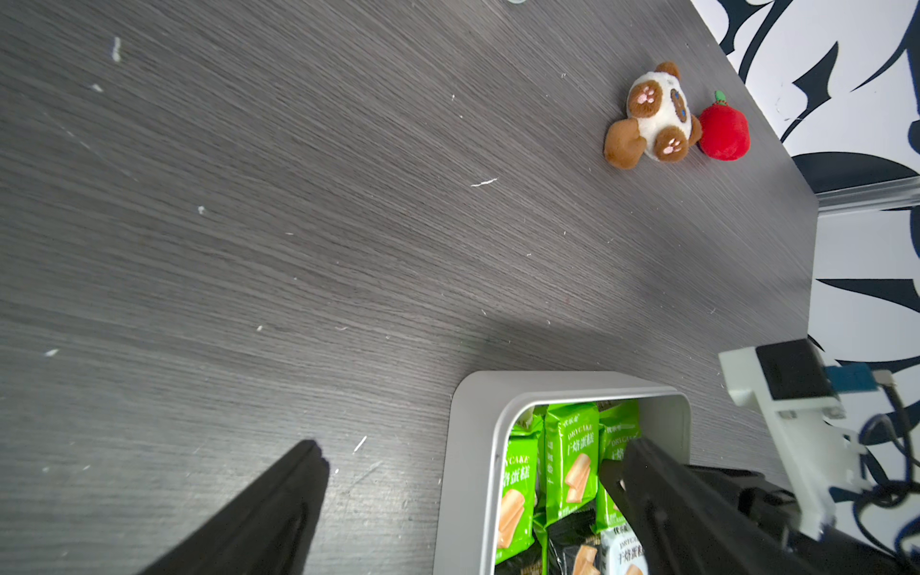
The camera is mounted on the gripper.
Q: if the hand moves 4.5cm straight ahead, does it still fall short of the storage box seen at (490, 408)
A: yes
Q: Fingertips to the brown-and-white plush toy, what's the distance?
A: 31.6cm
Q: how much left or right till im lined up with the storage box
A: 1.5cm to the right
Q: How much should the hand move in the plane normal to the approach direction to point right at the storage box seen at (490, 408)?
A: 1.5cm to the right, then 5.3cm down
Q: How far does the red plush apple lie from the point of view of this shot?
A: 36.0cm
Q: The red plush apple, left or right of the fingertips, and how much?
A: 29.5cm to the right
